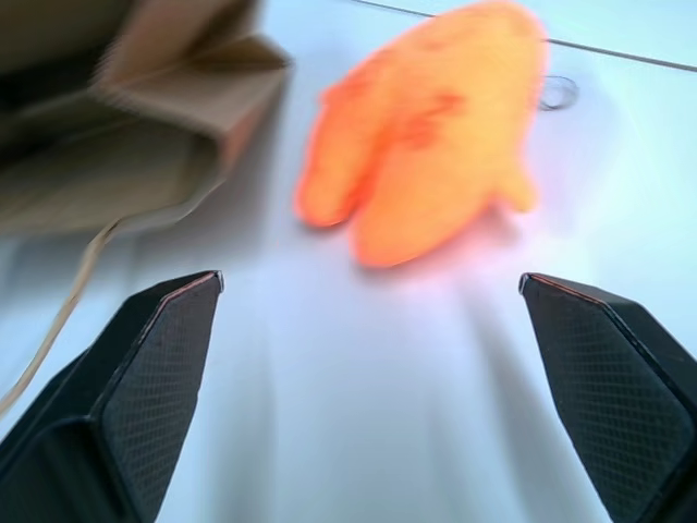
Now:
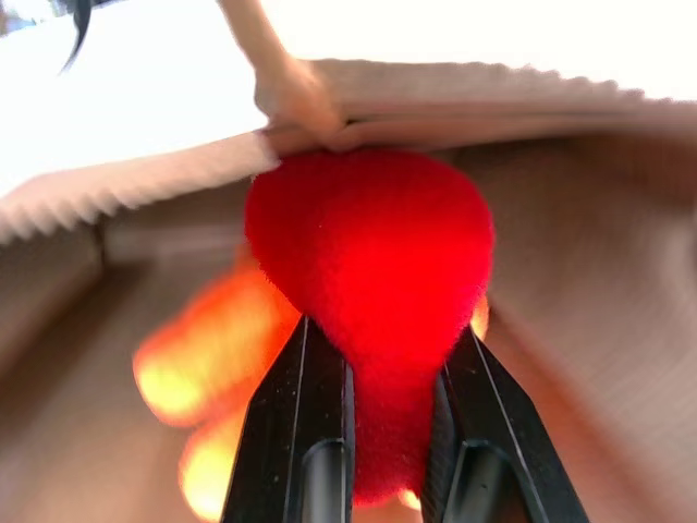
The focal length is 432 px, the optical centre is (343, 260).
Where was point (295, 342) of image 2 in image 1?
on the gripper
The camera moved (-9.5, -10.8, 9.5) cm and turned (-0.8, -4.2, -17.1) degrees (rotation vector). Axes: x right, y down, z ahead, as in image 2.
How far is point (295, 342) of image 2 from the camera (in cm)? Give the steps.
In image 1: it moves with the camera, so can't triangulate
Estimated depth: about 7.1 cm
